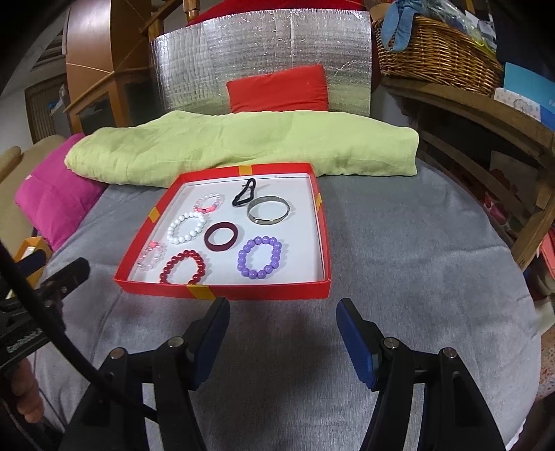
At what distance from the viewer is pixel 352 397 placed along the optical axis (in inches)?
5.38

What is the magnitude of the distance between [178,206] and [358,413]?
39.6cm

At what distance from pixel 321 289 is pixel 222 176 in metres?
0.308

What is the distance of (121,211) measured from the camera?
1.228 ft

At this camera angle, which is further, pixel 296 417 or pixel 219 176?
pixel 219 176

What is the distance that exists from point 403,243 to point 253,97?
2.638 feet

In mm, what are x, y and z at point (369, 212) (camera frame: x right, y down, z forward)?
(140, -51, 315)

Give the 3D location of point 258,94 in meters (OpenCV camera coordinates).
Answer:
(-0.094, -0.610, 0.707)

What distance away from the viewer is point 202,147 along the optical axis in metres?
0.374

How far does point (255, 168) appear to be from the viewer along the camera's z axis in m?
0.386

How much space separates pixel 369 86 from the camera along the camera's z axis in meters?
0.665

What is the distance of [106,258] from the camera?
0.277 meters

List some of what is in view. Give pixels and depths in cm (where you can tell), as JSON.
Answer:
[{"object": "silver bangle", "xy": [268, 210]}, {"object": "black hair tie", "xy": [244, 193]}, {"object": "green folded cloth", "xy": [236, 149], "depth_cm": 38.2}, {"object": "red box lid", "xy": [321, 239]}, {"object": "maroon ring", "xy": [222, 236]}]

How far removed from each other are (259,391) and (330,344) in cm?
7.6

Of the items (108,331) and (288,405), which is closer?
(288,405)

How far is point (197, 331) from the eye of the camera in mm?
81

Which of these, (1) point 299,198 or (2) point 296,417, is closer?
(2) point 296,417

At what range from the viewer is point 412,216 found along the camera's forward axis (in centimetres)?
30.2
